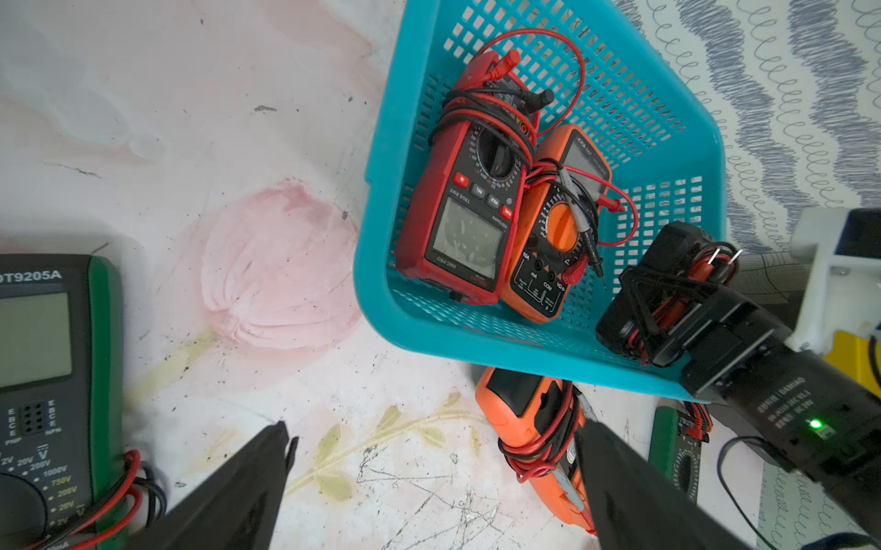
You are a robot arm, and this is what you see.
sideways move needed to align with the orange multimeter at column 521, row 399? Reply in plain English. 7 cm to the right to line up with the orange multimeter at column 521, row 399.
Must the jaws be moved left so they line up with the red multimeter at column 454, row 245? no
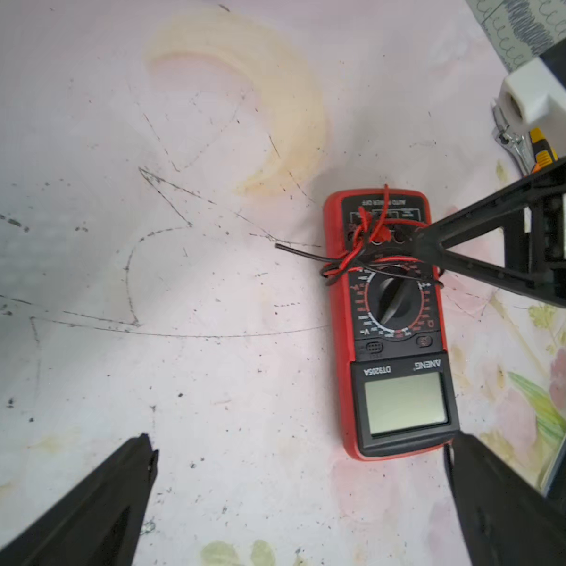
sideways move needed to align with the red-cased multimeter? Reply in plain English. 7 cm to the right to line up with the red-cased multimeter.
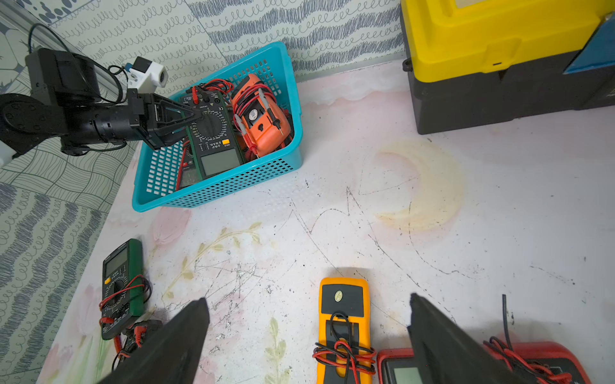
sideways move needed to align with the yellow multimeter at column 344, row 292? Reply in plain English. 5 cm to the right to line up with the yellow multimeter at column 344, row 292.
